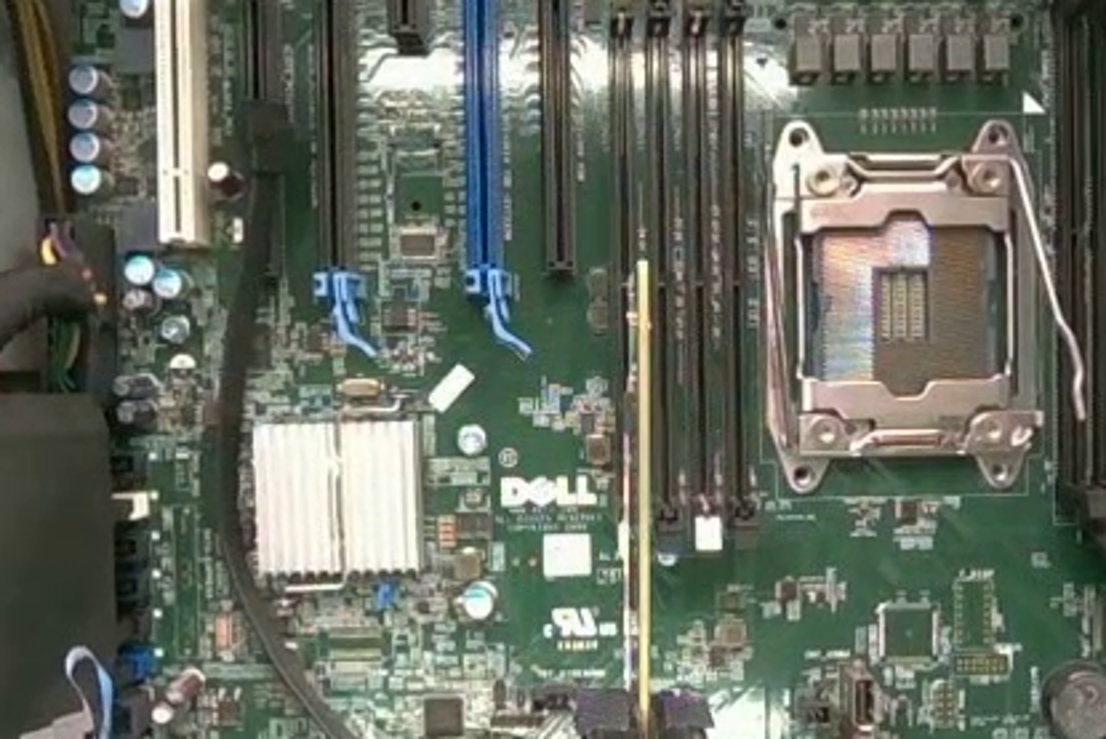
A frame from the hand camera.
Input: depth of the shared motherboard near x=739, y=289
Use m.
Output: 0.294 meters
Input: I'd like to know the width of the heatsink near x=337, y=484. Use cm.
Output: 4.6 centimeters
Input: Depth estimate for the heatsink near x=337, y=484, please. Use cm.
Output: 28.9 centimeters
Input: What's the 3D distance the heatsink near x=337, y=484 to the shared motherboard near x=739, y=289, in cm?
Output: 12.4 centimeters
